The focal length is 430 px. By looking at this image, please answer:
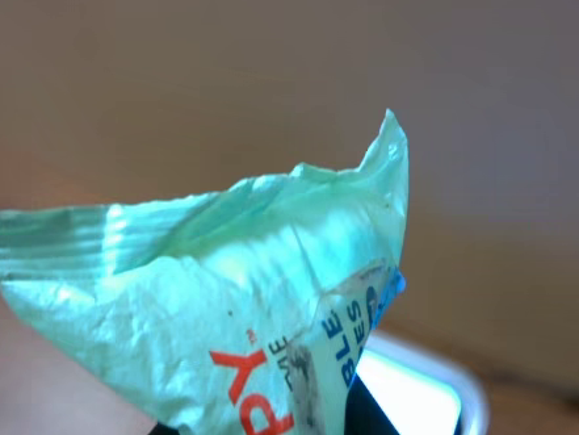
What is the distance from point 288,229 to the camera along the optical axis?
0.08 m

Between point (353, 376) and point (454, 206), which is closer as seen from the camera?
point (353, 376)

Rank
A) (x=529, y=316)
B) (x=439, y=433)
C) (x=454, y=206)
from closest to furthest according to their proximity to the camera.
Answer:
(x=439, y=433), (x=454, y=206), (x=529, y=316)

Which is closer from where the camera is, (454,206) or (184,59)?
(454,206)

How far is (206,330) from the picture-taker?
0.230ft

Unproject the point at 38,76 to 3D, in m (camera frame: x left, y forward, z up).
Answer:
(0.223, 0.371, 0.125)

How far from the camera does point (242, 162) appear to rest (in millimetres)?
307

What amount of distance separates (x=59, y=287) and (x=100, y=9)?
263mm

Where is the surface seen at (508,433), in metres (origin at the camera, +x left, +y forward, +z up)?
(-0.147, 0.287, -0.145)

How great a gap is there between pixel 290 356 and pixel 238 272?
0.02 m

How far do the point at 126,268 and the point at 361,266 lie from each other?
0.147 feet

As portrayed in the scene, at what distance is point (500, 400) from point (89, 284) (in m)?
0.31

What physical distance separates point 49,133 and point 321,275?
45.2cm

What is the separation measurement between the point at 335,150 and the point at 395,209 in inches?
6.51

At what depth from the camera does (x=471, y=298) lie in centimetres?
28.3

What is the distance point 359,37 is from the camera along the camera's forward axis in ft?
0.66

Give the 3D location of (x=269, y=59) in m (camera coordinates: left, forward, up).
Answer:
(0.011, 0.235, 0.087)

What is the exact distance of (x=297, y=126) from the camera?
0.26 m

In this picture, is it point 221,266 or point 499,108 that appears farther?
point 499,108

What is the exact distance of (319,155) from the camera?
0.26 meters

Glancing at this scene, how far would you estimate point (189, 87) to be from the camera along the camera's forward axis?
0.28 m

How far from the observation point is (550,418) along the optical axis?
0.961ft

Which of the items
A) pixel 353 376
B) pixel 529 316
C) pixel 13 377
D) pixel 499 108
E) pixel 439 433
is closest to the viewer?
pixel 353 376
